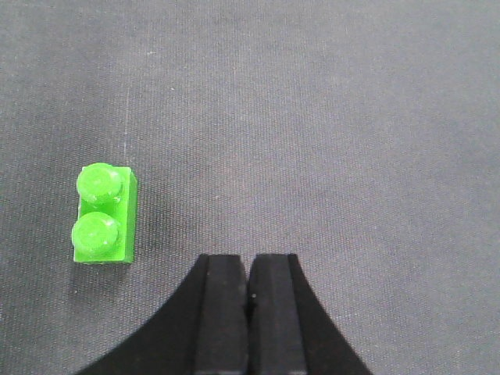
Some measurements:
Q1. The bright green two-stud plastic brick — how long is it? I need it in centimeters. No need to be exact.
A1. approx. 6 cm

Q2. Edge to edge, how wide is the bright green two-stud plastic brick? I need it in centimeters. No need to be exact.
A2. approx. 4 cm

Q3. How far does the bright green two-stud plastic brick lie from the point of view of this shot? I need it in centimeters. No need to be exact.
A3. approx. 25 cm

